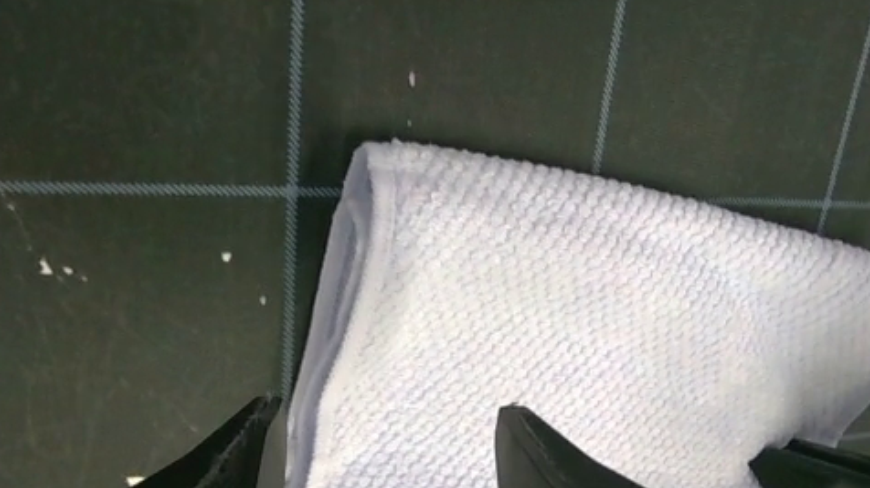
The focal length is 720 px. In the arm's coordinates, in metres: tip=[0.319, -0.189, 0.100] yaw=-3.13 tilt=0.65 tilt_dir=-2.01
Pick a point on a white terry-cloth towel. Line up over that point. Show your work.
White terry-cloth towel: at (686, 335)
Going straight down, the gripper lands at: (307, 312)
Gap right in the image ≈ 0.139 m
Gap up in the image ≈ -0.018 m
Image right, in the arm's axes = (cos(yaw), sin(yaw)) = (cos(-3.13), sin(-3.13)) = (-1.000, -0.012)
Image up, in the arm's axes = (-sin(yaw), cos(yaw)) = (0.012, -1.000)
Move = gap right * image right + gap up * image up = 0.139 * (-1.000, -0.012) + (-0.018) * (0.012, -1.000) = (-0.139, 0.016) m
New position = tip + move = (0.319, -0.189) + (-0.139, 0.016) = (0.180, -0.173) m
Distance to move = sqrt((-0.139)^2 + 0.016^2) = 0.140 m
Lined up before the move (within 0.02 m)? 0.140 >= 0.02, so no
